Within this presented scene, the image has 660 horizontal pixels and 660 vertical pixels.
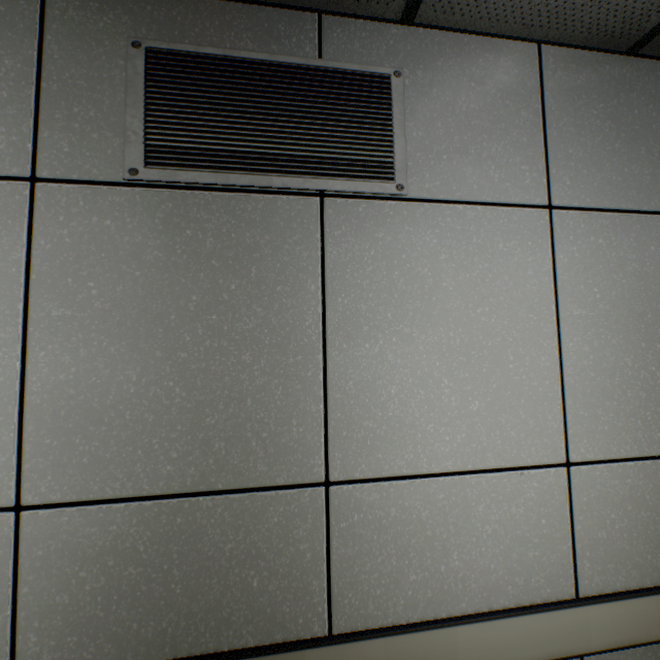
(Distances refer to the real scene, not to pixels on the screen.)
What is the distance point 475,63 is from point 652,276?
113 centimetres

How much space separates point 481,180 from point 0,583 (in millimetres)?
2044

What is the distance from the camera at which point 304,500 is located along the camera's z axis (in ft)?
3.59

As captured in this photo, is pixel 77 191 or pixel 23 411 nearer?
pixel 23 411

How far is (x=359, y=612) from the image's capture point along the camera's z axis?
1094mm

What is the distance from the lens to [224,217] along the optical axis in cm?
112

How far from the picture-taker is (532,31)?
1301mm

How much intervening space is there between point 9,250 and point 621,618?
2.40 meters

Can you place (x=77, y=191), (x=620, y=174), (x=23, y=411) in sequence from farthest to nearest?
(x=620, y=174)
(x=77, y=191)
(x=23, y=411)

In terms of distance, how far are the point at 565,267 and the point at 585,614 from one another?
4.12 feet

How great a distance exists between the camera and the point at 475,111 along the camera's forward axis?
4.27 ft

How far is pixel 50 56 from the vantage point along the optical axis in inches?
42.4

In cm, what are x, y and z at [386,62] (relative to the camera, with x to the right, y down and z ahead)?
(21, -102, 126)

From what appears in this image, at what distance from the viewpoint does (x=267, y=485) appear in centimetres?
108

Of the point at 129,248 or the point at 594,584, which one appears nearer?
the point at 129,248

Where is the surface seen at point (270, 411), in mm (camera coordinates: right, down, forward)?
(-197, 273, 1099)

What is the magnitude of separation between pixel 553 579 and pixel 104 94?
231 cm

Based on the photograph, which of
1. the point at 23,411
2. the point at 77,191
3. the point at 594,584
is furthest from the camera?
the point at 594,584

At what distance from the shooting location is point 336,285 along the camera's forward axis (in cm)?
117

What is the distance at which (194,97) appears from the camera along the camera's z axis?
1126 millimetres

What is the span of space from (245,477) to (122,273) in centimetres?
77

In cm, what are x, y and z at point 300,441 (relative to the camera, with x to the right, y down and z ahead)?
(-10, 38, 111)

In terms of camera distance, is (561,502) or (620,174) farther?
(620,174)
